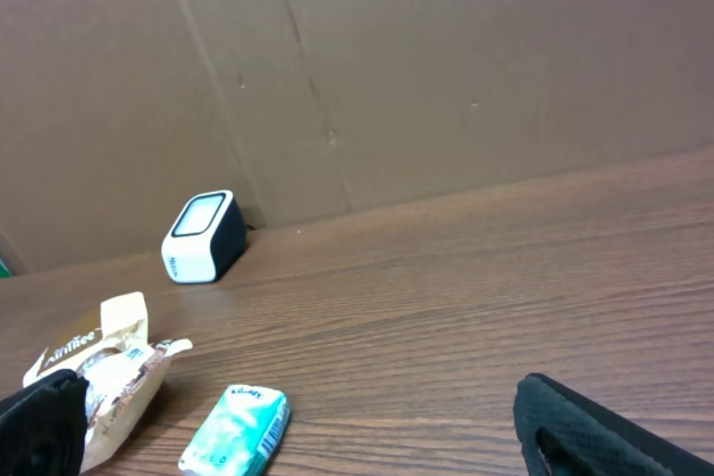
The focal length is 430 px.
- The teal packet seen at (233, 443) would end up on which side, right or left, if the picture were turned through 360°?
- Left
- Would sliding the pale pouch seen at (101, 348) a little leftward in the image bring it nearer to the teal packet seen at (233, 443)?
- No
